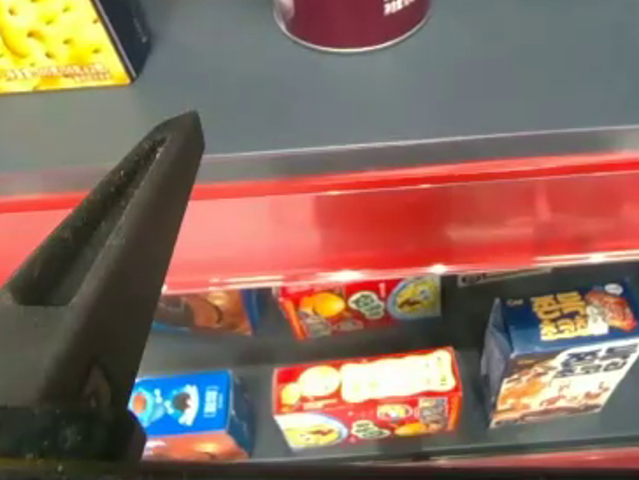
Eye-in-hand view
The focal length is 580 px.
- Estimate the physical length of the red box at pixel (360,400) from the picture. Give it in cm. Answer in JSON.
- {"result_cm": 14.9}
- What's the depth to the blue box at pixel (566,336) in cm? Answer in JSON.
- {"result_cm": 41.6}
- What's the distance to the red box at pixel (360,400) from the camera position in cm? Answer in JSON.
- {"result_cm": 45.2}
